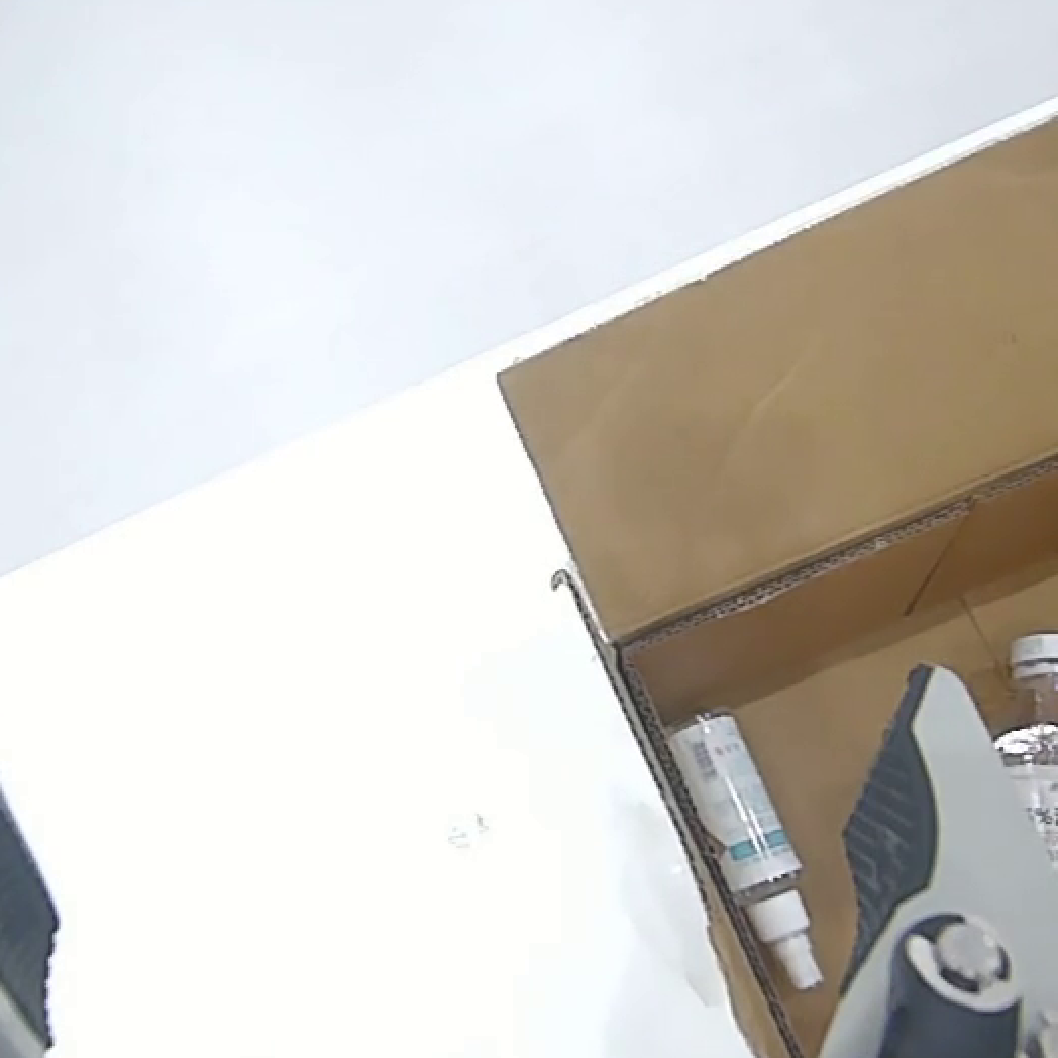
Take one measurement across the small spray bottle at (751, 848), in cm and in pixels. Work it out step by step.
Physical span ≈ 13.9 cm
Opposite edges: (693, 720), (815, 988)
Apparent span = √((815 − 693)² + (988 − 720)²) = 294 px
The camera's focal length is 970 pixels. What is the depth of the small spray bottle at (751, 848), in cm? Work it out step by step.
Distance = focal length × physical span / apparent span = 970 × 13.9 / 294 = 45.9 cm
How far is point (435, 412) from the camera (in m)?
0.612
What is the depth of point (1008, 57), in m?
1.257
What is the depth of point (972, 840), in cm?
9.7
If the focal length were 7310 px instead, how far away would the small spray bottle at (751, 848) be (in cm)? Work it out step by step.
Distance = focal length × physical span / apparent span = 7310 × 13.9 / 294 = 345.6 cm
